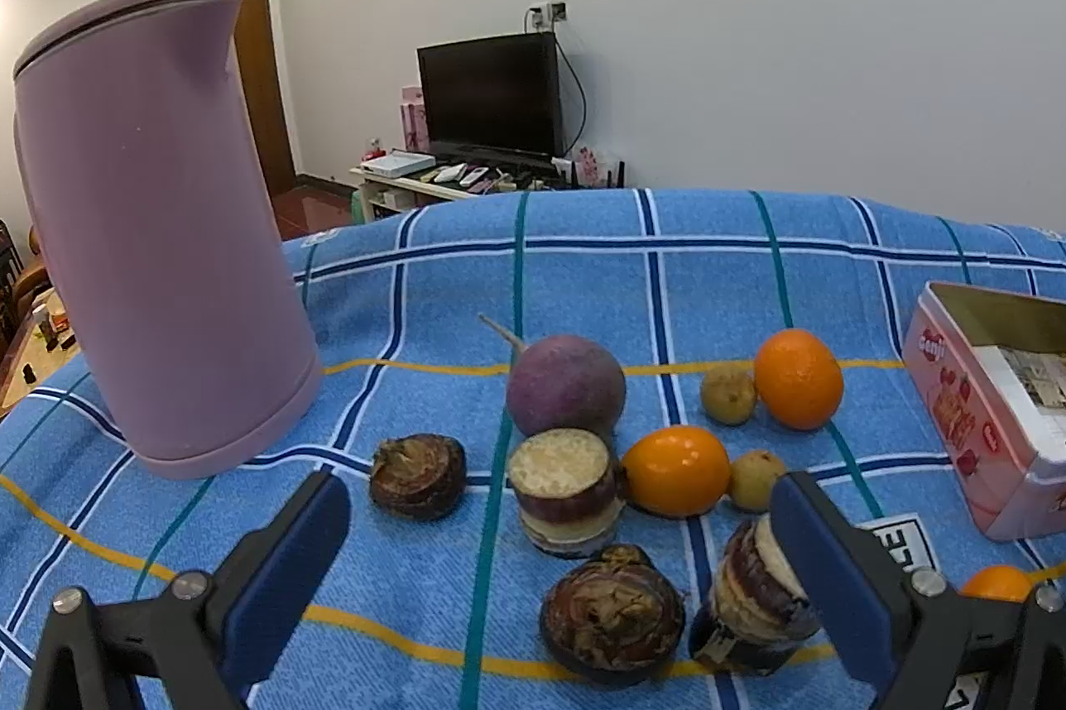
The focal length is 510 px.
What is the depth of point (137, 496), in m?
0.187
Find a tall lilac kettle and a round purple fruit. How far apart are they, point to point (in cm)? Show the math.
Tall lilac kettle: pixel (157, 228), depth ≈ 16.2 cm
Round purple fruit: pixel (567, 383), depth ≈ 19.5 cm
Gap in the image plane ≈ 18.5 cm
Depth gap = 19.5 − 16.2 = 3.3 cm
Straight-line distance = √(gap in the image plane² + depth gap²) = √(18.5² + 3.3²) = 18.8 cm
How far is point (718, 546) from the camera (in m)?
0.173
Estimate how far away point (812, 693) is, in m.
0.115
